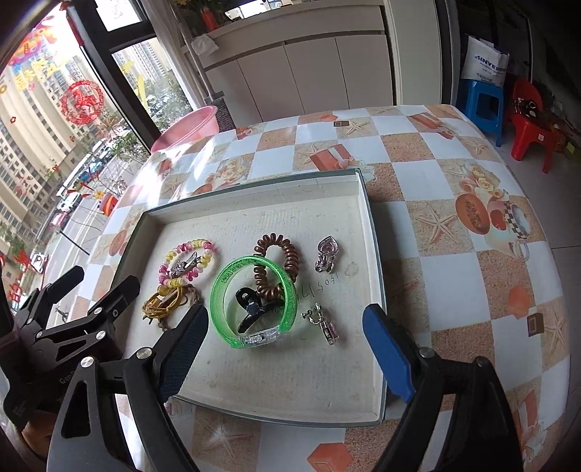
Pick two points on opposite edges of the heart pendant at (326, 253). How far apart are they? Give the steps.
Actual size ≈ 3.3 cm
Edge pixels: (325, 271), (329, 235)
Apparent size = √((329 − 325)² + (271 − 235)²) = 36 px
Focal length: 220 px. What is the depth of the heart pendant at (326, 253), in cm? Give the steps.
Distance from the camera = focal length × actual size ÷ apparent size = 220 × 3.3 ÷ 36 = 20.2 cm
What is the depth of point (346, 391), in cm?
13.2
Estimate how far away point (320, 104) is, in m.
1.181
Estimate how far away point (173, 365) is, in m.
0.071
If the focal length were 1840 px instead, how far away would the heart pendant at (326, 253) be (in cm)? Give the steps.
Distance from the camera = focal length × actual size ÷ apparent size = 1840 × 3.3 ÷ 36 = 168.7 cm
